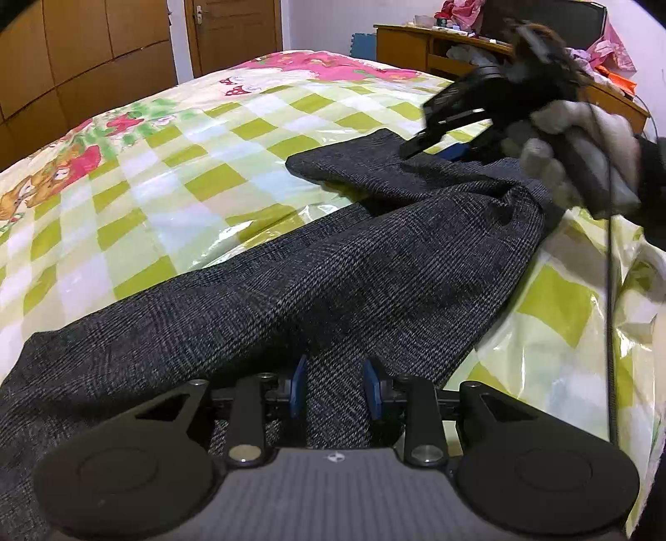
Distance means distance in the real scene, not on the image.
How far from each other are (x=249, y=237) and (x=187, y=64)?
258.5cm

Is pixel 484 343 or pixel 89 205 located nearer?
pixel 484 343

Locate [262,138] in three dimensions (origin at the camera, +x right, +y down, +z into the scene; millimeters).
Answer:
(-100, -211, 388)

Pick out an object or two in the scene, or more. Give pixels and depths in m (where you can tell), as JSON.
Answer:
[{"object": "dark grey pants", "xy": [291, 291]}, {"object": "checked bed", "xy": [167, 167], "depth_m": 0.347}]

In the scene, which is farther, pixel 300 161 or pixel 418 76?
pixel 418 76

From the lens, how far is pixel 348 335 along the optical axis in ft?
0.527

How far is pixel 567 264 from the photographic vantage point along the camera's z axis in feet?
0.701

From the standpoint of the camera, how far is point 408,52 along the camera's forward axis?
3.765 ft

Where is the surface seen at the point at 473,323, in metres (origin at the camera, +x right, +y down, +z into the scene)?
(0.081, 0.019, 0.168)

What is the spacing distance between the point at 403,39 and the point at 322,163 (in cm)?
141.0

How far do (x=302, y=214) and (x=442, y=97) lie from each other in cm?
17.4

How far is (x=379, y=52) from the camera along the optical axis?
50.15 inches

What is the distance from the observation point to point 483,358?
0.175 meters

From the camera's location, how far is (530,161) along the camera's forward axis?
0.676 feet

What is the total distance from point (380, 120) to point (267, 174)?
0.688 ft

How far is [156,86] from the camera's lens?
150.9cm

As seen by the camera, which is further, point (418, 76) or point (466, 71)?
point (466, 71)

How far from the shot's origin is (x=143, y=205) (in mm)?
288
